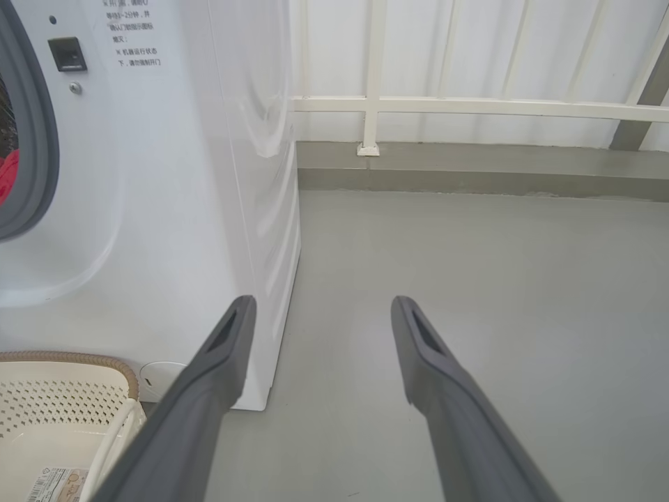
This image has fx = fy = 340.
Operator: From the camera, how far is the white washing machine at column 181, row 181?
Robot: 0.268 m
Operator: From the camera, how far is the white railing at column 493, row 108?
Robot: 1.093 m
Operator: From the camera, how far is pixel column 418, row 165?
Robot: 1.103 m
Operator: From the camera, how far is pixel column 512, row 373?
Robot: 0.571 m
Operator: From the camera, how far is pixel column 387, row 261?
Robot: 0.819 m
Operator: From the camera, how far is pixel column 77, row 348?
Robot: 0.401 m
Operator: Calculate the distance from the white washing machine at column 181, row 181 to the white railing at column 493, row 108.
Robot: 1.084 m
